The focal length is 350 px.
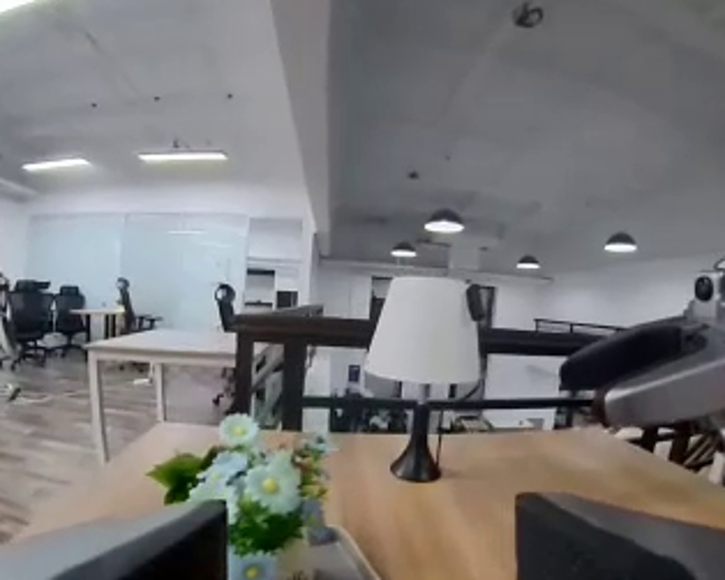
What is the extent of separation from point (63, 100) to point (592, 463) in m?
5.92

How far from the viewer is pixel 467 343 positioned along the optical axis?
55.4cm

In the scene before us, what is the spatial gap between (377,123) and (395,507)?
15.016 feet

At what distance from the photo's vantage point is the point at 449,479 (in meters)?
0.58

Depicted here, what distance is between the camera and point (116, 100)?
370.7 cm

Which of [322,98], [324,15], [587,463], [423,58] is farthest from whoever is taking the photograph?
[423,58]

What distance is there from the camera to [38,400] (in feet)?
7.91

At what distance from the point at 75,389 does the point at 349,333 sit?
363.2 cm

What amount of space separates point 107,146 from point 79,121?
77.2cm

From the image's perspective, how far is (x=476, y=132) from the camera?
430.3 centimetres

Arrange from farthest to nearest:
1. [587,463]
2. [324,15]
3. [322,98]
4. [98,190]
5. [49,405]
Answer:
1. [98,190]
2. [49,405]
3. [322,98]
4. [324,15]
5. [587,463]

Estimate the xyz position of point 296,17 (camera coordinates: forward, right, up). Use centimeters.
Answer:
(117.8, -24.5, 105.7)

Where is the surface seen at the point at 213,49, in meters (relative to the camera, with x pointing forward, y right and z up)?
(3.098, -1.484, 2.487)

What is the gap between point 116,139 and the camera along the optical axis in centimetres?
466.9

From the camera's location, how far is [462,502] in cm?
49.7

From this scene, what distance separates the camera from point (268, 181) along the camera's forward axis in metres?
5.33

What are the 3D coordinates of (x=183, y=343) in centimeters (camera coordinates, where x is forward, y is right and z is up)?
(193.8, -107.7, -30.1)

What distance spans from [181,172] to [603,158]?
621.4cm

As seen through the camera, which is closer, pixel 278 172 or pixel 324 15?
pixel 324 15

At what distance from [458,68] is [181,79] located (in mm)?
3034

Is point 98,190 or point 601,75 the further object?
point 98,190

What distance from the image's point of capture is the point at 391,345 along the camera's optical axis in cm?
57.2

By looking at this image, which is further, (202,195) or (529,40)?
(202,195)
